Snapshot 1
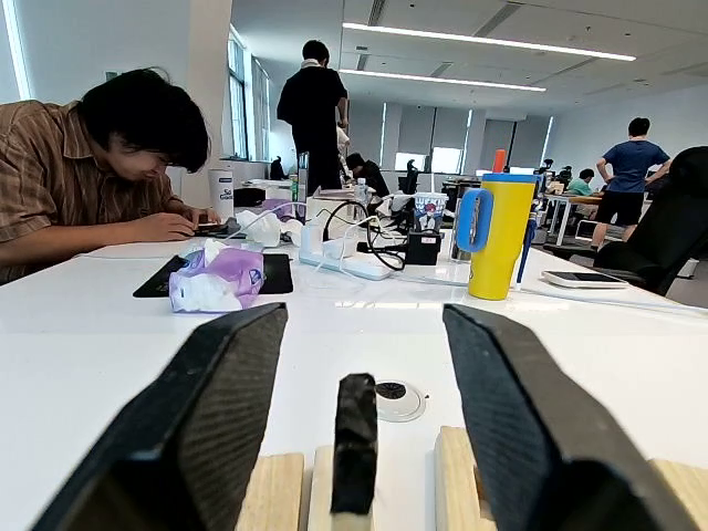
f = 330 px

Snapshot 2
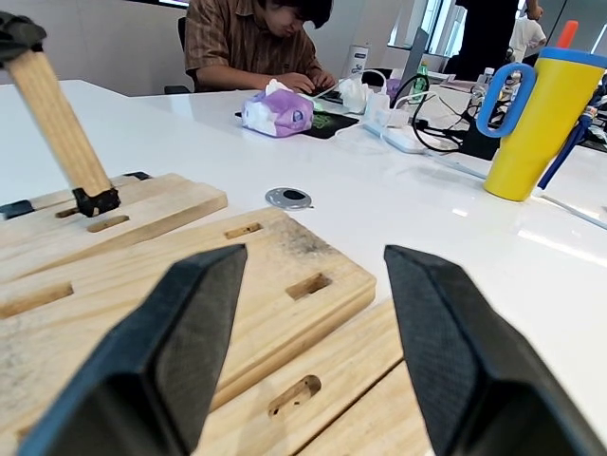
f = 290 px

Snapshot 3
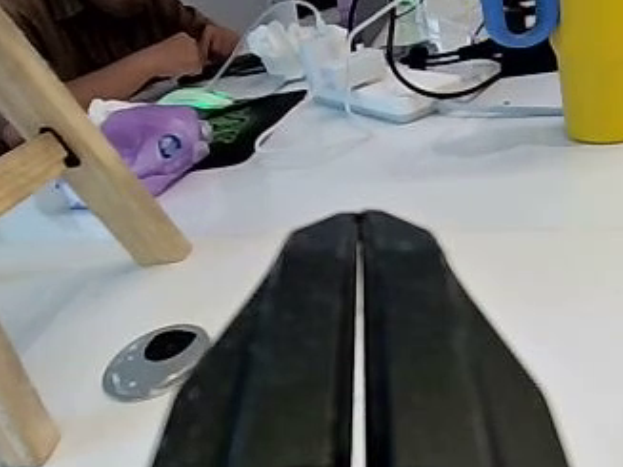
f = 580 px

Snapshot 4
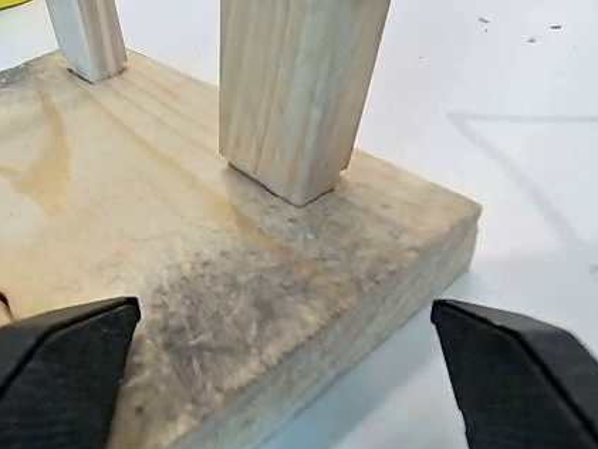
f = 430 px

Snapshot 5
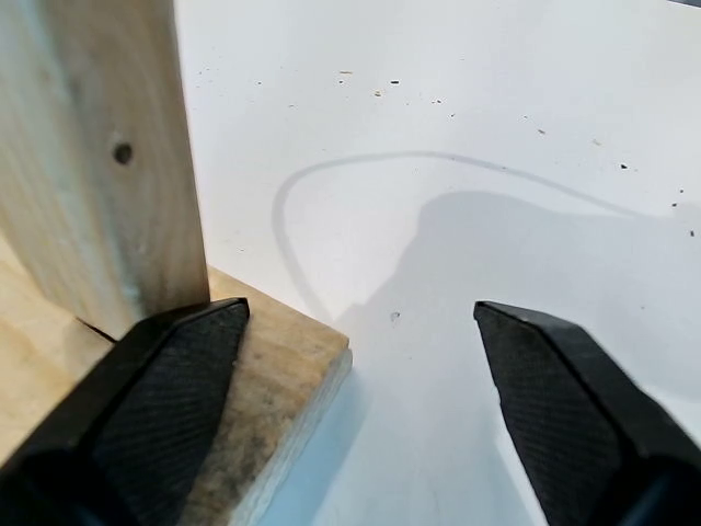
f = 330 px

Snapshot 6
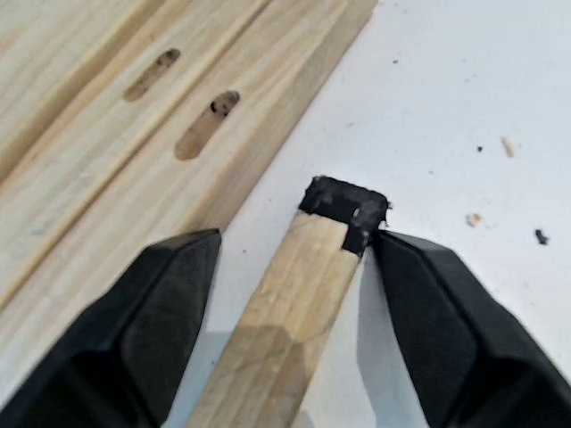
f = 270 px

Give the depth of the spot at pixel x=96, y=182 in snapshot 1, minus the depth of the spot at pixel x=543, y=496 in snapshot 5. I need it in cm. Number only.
76.8

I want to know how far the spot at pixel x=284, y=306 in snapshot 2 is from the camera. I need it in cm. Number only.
18.5

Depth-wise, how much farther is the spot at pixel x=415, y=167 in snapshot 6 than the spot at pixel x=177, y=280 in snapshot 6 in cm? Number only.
4.0

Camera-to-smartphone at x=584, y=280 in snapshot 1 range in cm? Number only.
68.0

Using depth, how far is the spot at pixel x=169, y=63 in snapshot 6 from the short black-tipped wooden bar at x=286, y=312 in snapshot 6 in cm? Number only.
11.8

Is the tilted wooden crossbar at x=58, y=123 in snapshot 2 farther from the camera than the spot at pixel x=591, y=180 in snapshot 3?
No

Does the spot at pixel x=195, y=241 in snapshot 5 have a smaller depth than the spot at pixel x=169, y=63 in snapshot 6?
Yes

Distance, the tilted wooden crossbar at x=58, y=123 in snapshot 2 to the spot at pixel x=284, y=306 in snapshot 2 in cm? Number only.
20.7

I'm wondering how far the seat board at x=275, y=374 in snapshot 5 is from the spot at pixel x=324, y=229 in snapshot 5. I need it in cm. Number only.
8.4

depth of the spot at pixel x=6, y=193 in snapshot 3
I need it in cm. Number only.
31.3

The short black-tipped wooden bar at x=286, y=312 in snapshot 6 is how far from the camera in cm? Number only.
8.1

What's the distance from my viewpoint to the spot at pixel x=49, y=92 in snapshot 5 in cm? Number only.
4.8

